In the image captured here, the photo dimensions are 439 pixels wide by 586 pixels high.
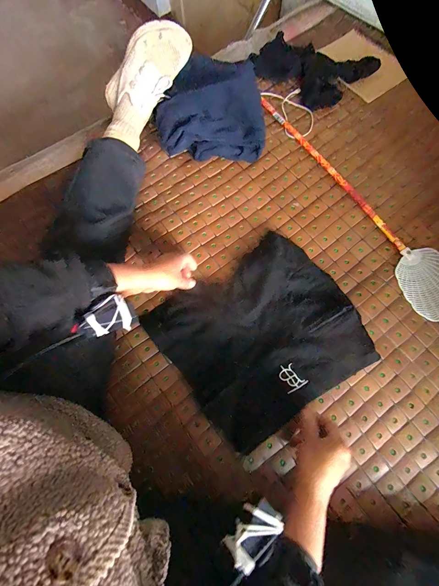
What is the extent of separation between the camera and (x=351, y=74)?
0.658 metres

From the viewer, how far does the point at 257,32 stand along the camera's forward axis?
745mm

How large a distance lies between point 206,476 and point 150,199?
1.777ft

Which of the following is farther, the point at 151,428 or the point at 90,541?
the point at 151,428

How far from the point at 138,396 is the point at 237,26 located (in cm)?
161.0

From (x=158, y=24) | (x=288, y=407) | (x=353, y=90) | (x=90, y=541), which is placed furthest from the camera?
(x=353, y=90)

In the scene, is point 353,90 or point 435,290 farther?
point 353,90

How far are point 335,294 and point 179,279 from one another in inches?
11.14

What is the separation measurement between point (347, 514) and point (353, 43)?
3.379 feet

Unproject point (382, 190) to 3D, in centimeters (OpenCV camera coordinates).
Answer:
(34.5, -21.6, 56.4)

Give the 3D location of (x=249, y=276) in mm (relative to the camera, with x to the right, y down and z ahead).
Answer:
(59, -31, 516)

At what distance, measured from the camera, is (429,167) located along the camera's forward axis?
0.567 metres

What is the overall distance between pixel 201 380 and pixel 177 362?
0.174 ft

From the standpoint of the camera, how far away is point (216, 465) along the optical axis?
0.429 m

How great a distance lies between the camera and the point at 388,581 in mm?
326

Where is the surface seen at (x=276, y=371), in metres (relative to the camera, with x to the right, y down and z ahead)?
(0.098, 0.134, 0.459)

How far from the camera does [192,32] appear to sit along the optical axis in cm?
144.5

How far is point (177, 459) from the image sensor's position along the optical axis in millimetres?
436

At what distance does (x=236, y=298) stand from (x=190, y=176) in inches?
12.15

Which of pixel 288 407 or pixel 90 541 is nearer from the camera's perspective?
pixel 90 541

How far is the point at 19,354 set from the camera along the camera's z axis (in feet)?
1.035

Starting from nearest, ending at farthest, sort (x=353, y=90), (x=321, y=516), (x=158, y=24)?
1. (x=321, y=516)
2. (x=158, y=24)
3. (x=353, y=90)

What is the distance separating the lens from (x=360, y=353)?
45.4 centimetres
